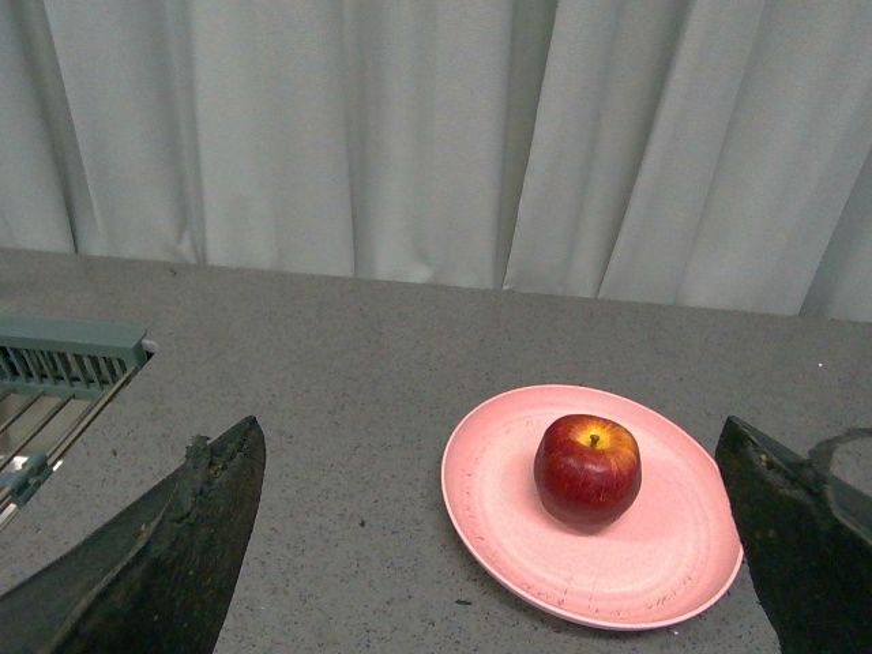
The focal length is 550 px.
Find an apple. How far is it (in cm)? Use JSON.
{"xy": [589, 463], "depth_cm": 37.1}
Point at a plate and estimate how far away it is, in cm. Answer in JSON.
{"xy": [664, 562], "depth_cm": 38.9}
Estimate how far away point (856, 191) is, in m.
0.637
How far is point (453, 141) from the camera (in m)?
0.635
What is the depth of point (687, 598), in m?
0.359
